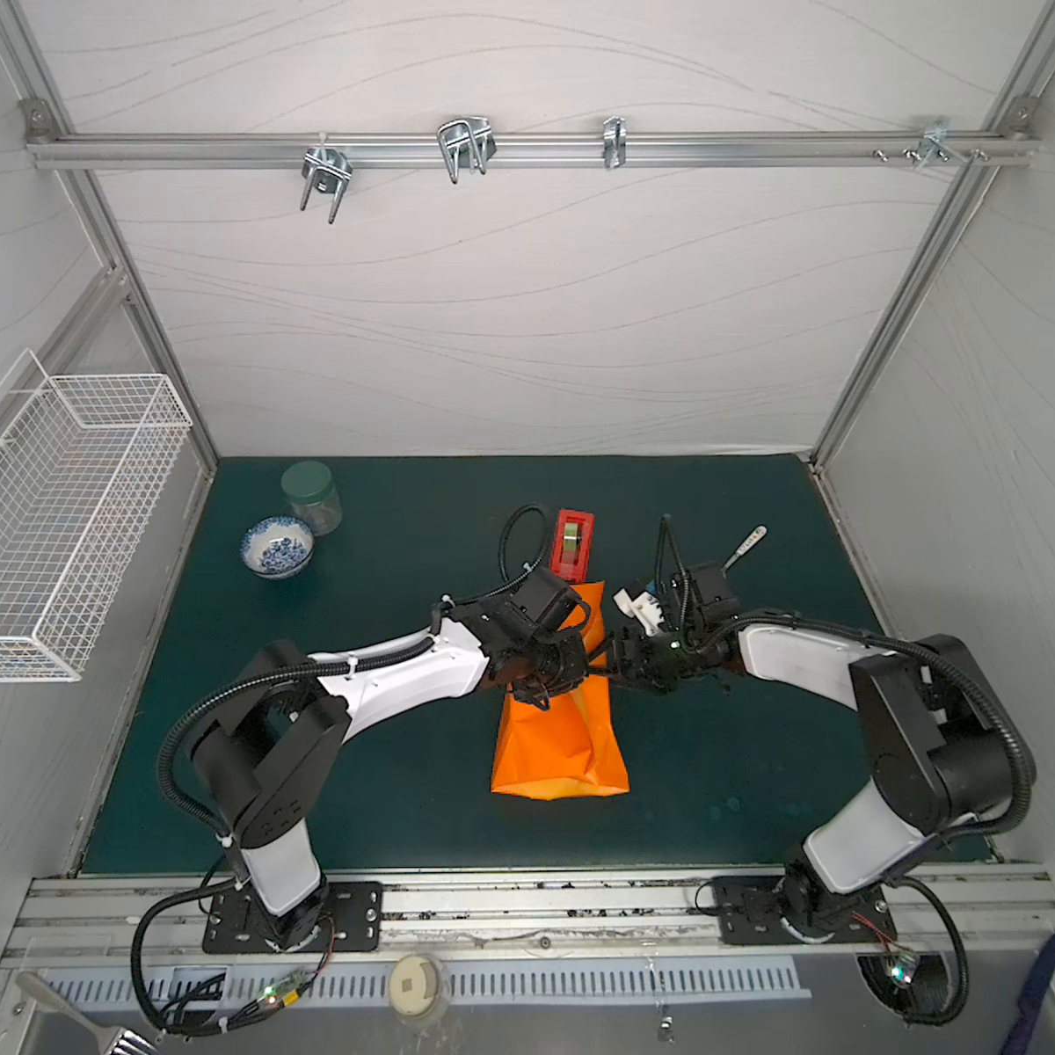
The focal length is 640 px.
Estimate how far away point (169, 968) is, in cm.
72.0
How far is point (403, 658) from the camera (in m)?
0.543
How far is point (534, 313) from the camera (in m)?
1.029
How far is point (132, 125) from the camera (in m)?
0.825
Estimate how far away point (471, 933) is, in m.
0.743
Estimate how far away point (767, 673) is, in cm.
66.1
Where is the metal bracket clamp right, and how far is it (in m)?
(934, 139), 0.786 m
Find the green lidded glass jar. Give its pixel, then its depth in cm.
(310, 487), 105.5 cm
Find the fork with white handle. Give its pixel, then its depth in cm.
(760, 531), 112.6 cm
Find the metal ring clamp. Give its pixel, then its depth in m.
(614, 149), 0.805 m
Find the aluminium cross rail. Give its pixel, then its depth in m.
(52, 147), 0.791 m
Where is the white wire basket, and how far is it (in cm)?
(10, 557), 70.0 cm
